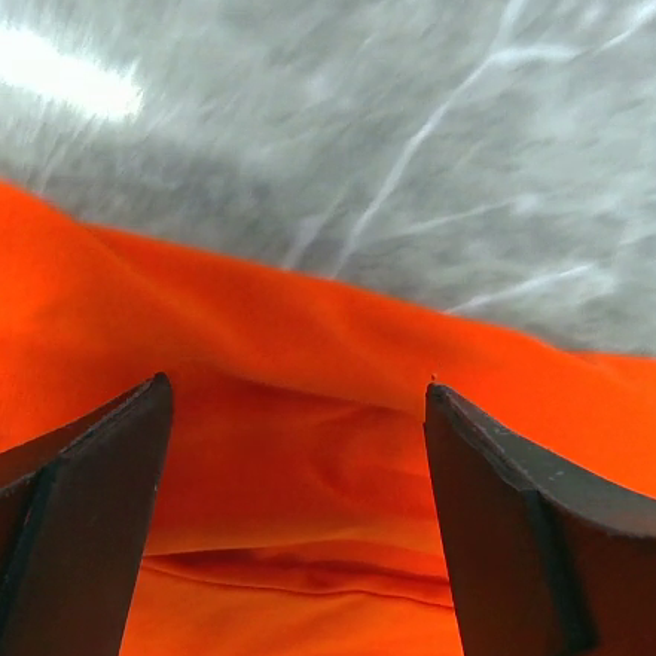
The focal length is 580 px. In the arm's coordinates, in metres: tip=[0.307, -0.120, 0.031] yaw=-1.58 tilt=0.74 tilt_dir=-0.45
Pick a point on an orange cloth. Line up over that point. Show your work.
Orange cloth: pixel (2, 314)
Where the gripper would land: (280, 378)
Error right in the picture ~ -0.067 m
Error up in the picture ~ 0.022 m
Picture right, in the arm's axes = (cos(yaw), sin(yaw)) = (cos(-1.58), sin(-1.58)) = (-0.009, -1.000)
Picture up, in the arm's axes = (-sin(yaw), cos(yaw)) = (1.000, -0.009)
Move = error right * picture right + error up * picture up = -0.067 * (-0.009, -1.000) + 0.022 * (1.000, -0.009) = (0.023, 0.067) m
New position = tip + move = (0.307, -0.120) + (0.023, 0.067) = (0.330, -0.053) m
Length of the move = sqrt(0.023**2 + 0.067**2) = 0.071 m
Lined up already (within 0.02 m)? 0.071 >= 0.02, so no
